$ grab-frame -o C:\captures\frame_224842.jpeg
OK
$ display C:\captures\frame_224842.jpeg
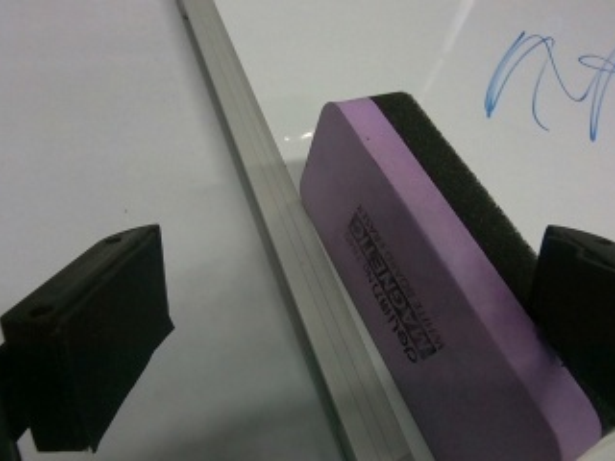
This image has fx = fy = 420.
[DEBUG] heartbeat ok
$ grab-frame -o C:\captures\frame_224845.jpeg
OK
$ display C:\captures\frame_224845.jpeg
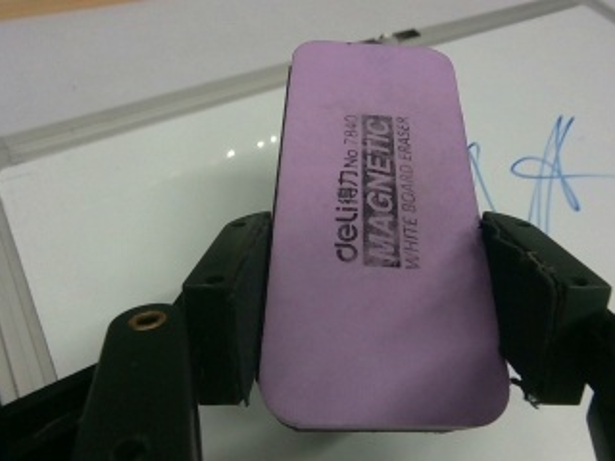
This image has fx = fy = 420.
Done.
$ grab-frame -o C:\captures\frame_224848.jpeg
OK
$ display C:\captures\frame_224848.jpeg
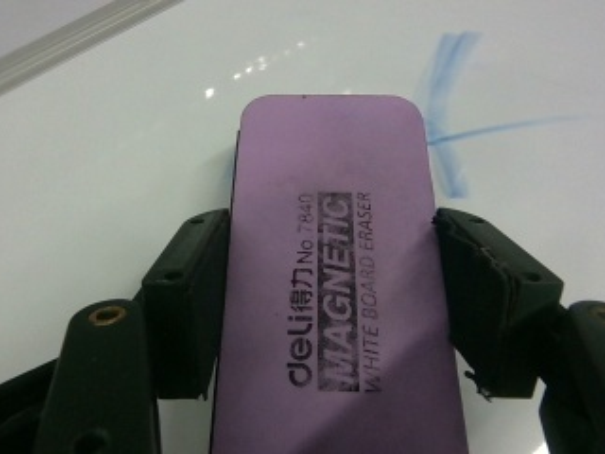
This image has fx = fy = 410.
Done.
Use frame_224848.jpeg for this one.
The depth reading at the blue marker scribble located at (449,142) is fifteen centimetres.
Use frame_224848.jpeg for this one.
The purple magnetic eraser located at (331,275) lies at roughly nine centimetres from the camera.
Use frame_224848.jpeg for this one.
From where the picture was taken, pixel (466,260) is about eight centimetres away.
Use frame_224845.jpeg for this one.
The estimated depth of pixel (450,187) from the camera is ten centimetres.
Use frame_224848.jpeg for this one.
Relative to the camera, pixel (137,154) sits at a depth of fifteen centimetres.
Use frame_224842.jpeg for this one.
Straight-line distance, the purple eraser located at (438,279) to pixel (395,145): four centimetres.
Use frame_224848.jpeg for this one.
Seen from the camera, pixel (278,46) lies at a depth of seventeen centimetres.
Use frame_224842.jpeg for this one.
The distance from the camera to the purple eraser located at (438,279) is eleven centimetres.
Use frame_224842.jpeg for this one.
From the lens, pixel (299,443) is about thirteen centimetres away.
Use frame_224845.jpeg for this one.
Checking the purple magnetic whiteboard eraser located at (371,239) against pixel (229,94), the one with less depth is the purple magnetic whiteboard eraser located at (371,239).
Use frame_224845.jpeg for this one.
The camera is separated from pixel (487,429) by fourteen centimetres.
